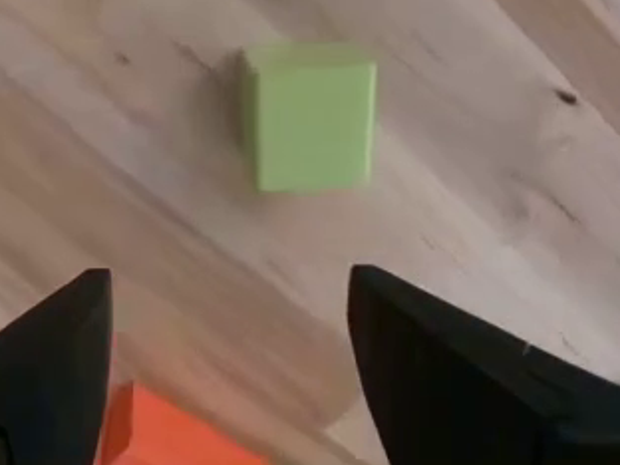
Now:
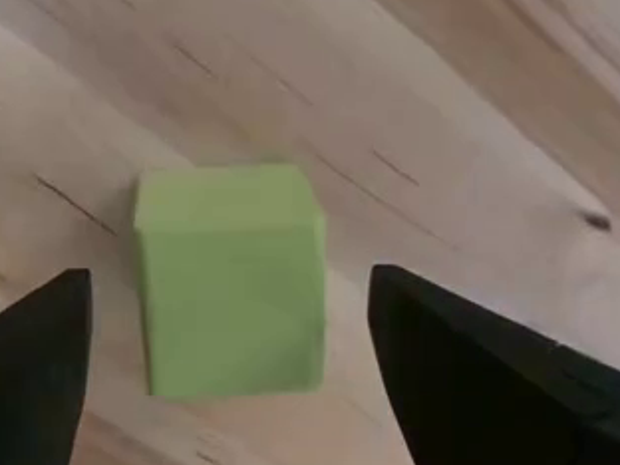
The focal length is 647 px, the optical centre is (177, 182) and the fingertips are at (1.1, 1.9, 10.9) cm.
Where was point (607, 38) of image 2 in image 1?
out of view
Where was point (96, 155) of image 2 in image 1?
[221, 28]
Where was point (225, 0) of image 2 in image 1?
out of view
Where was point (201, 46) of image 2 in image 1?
out of view
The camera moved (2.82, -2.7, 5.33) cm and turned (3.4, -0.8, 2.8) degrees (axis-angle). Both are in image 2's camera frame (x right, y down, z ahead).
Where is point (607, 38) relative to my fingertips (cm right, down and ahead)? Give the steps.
Match in image 1: out of view, so can't triangulate
Depth by eye ≈ 11.9 cm
Right of the camera = (x - centre x) * depth / focal length = (607 - 177) * 11.9 / 647 = 7.9 cm
Down from the camera = (y - centre y) * depth / focal length = (38 - 182) * 11.9 / 647 = -2.6 cm
Offset = (right, down, depth) - fingertips = (7.9, -2.6, 11.9) - (1.1, 1.9, 10.9) = (6.8, -4.5, 1.0) cm
Between the fingers? no
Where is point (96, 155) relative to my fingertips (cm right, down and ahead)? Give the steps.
Match in image 1: (221, 28)
Lens distortion: small
Without the rotation = (221, 28) rotated by (-3.4, 0.8, -2.8) degrees = (223, 66)
Disparity in x = 223 - 96 = 127 px
Pixels from centre = 223 - 177 = 46 px
Depth = (focal length * move right - pixels from centre * move ahead) / disparity = (647 * 2.82 - 46 * 5.33) / 127 = (1824.54 - 245.18) / 127 = 1579.36 / 127 = 12.4 cm
Right of the camera = (x - centre x) * depth / focal length = (96 - 177) * 12.4 / 647 = -1.6 cm
Down from the camera = (y - centre y) * depth / focal length = (155 - 182) * 12.4 / 647 = -0.5 cm
Offset = (right, down, depth) - fingertips = (-1.6, -0.5, 12.4) - (1.1, 1.9, 10.9) = (-2.7, -2.4, 1.5) cm
Between the fingers? no
